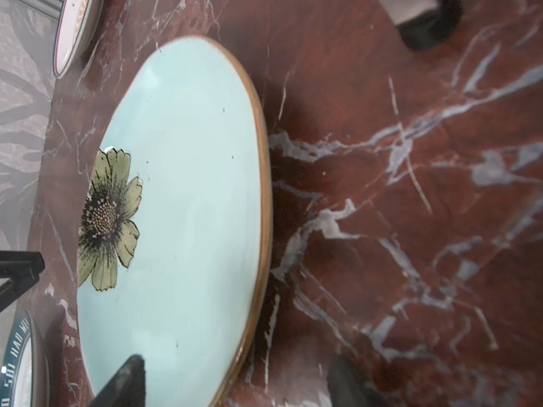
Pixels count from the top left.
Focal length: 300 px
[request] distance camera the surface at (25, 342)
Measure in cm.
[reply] 34.9 cm
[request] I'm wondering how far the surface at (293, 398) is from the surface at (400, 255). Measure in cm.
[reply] 6.2 cm
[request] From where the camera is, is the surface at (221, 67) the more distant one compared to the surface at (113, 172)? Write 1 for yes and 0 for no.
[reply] 0
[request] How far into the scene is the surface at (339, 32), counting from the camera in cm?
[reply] 12.0 cm
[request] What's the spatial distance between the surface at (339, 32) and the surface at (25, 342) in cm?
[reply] 47.5 cm
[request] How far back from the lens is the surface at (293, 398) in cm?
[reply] 11.0 cm
